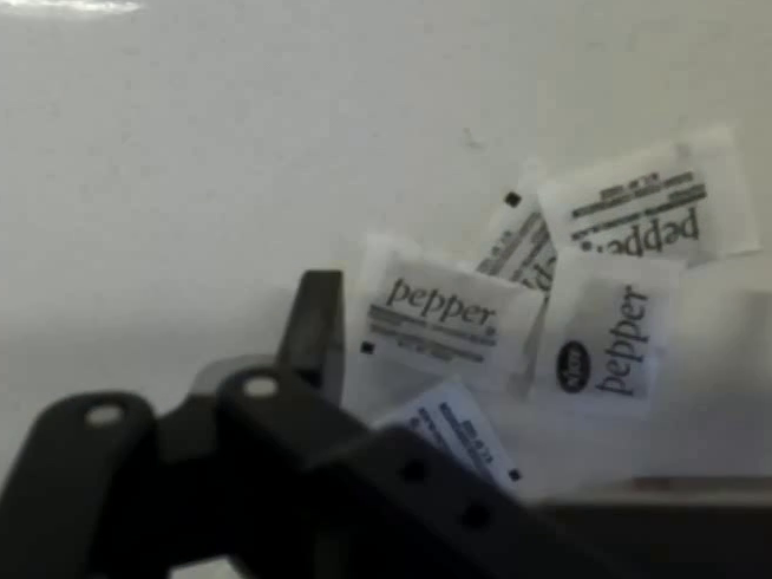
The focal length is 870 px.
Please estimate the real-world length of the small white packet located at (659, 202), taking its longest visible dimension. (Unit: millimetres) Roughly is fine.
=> ~38 mm
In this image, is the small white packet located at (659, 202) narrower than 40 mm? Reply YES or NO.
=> YES
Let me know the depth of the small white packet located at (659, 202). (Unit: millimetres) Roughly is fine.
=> ~170 mm
